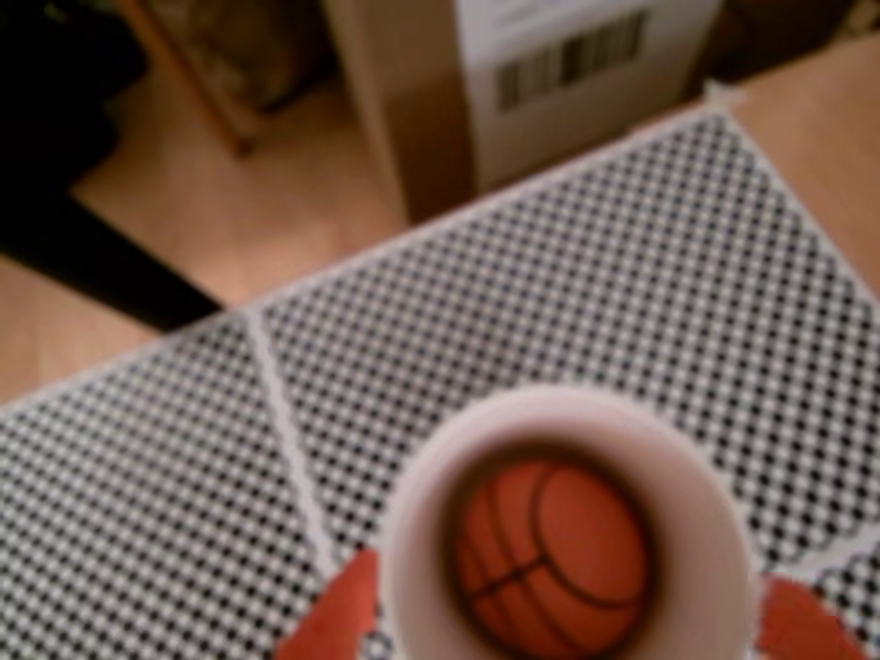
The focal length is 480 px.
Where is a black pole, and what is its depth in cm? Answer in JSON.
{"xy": [59, 239], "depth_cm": 17.0}
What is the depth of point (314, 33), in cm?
74.9
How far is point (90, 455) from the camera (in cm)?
22.9
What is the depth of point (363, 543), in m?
0.208
